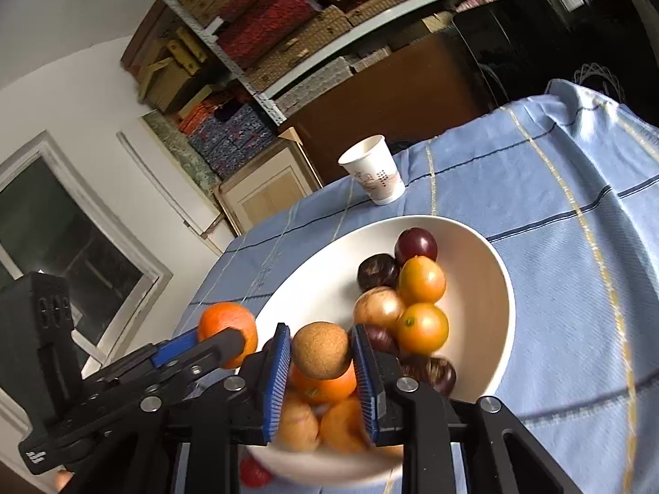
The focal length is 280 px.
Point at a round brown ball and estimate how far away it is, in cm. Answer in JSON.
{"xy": [320, 345], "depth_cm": 11.2}
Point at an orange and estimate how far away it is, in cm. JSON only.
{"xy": [421, 331], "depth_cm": 16.8}
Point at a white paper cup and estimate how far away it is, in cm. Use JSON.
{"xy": [368, 161], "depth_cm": 34.8}
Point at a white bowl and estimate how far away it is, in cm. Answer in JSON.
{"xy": [477, 302], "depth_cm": 18.3}
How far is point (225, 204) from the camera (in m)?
1.577
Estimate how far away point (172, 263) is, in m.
1.371
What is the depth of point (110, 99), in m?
1.135
